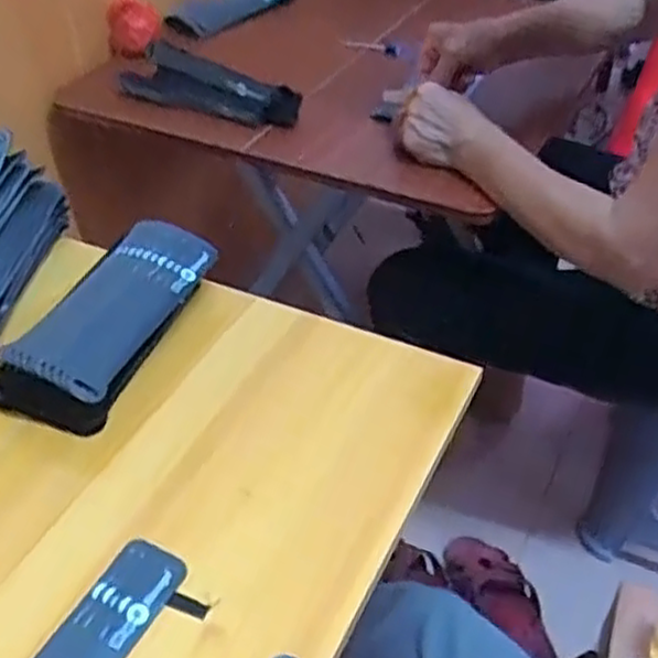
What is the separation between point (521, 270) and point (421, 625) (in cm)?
37.5

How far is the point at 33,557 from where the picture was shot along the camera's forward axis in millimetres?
563

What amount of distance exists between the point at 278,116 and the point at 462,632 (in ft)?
1.847

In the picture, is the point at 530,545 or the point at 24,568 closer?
the point at 24,568

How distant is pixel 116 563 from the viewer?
1.703 ft

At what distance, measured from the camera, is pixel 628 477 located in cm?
99.5

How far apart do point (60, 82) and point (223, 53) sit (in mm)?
225

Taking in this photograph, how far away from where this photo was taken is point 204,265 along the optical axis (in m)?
0.698

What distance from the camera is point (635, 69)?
190.4 cm

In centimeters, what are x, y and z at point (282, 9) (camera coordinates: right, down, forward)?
(-6.8, -46.7, 119.1)

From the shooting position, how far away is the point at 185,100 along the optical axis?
36.41 inches

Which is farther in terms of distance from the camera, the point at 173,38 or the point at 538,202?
the point at 173,38

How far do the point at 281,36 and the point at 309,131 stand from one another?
34.7 centimetres

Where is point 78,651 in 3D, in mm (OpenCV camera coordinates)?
(-149, 193, 477)

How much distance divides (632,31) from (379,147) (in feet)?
1.089

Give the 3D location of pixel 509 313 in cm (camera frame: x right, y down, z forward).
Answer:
(19.6, -1.7, 87.4)

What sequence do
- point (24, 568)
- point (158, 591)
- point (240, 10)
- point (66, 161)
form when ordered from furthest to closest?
point (240, 10) > point (66, 161) > point (24, 568) > point (158, 591)

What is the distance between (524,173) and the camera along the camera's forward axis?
0.745 m

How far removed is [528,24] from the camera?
891mm

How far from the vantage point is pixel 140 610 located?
495 mm

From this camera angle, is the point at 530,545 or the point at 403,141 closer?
the point at 403,141

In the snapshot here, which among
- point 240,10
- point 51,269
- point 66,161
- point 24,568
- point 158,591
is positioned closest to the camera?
point 158,591

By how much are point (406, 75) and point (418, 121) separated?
0.889 ft
